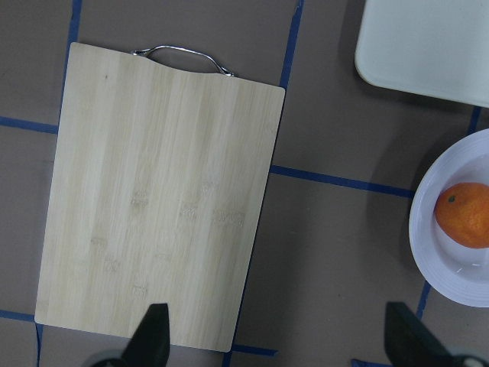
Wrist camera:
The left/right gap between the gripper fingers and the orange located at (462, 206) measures 9.0 inches right.
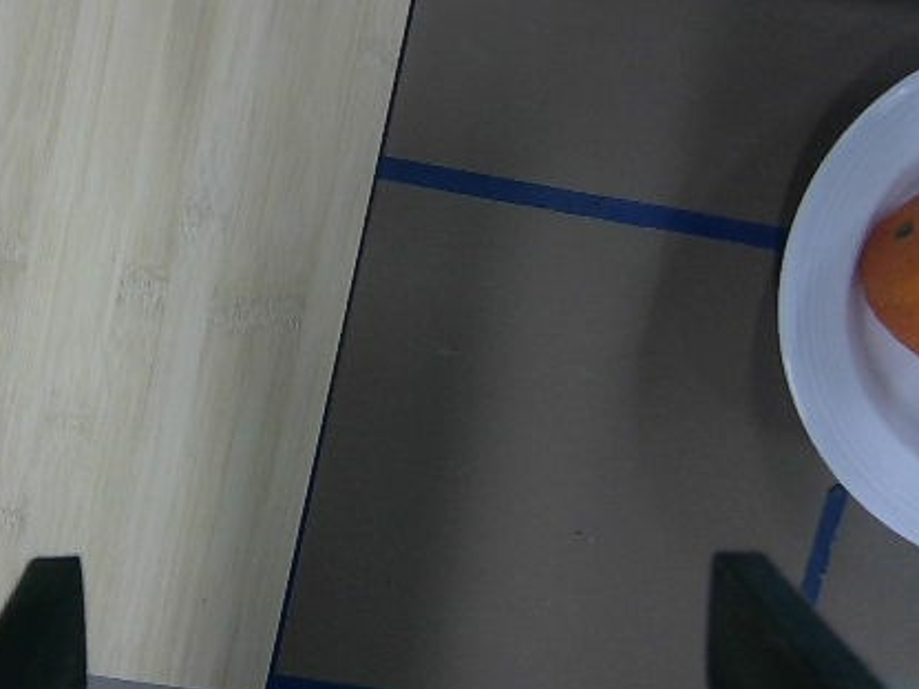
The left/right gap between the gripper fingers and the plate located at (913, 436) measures 9.8 inches right.
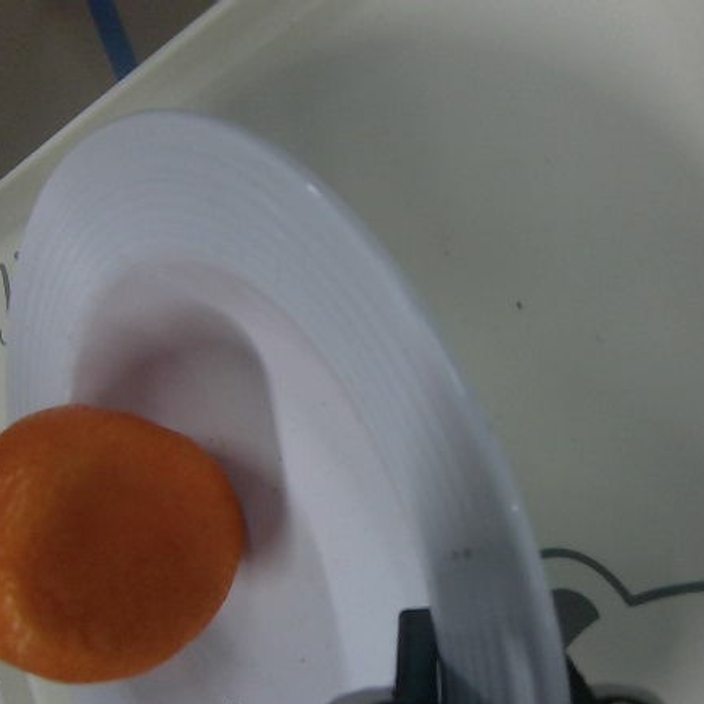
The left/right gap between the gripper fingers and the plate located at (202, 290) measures 2.4 inches left.
